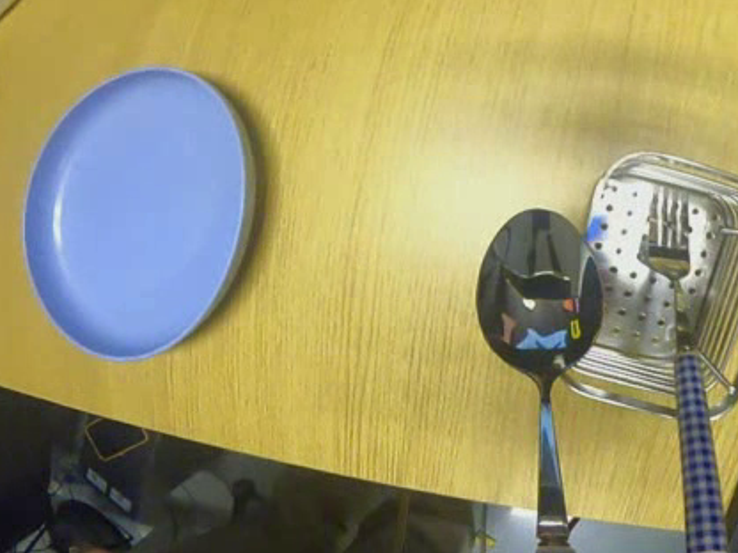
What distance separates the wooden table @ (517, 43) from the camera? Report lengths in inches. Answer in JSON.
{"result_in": 11.8}

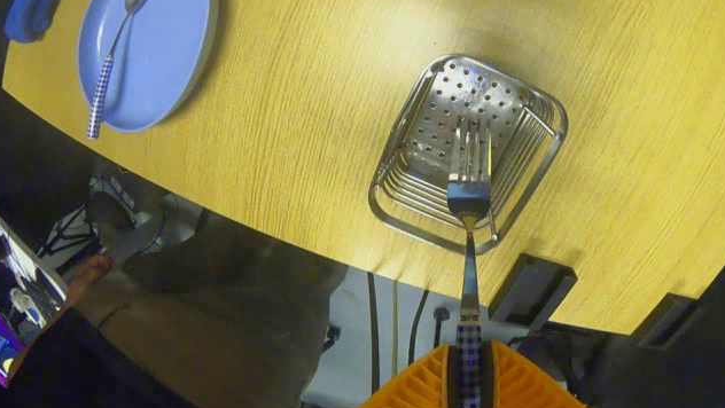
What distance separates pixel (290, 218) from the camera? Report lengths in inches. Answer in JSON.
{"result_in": 13.6}

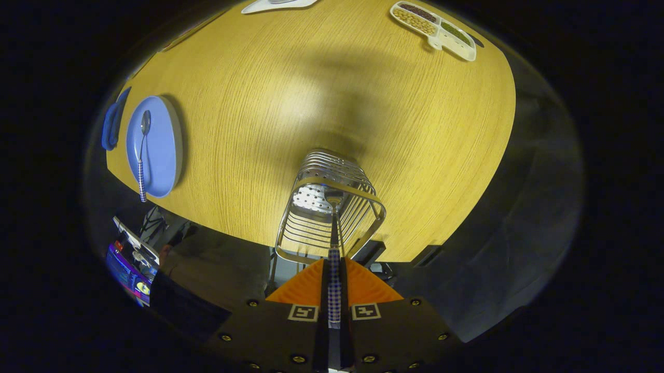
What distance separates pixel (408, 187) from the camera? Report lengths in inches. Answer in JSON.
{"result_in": 9.5}

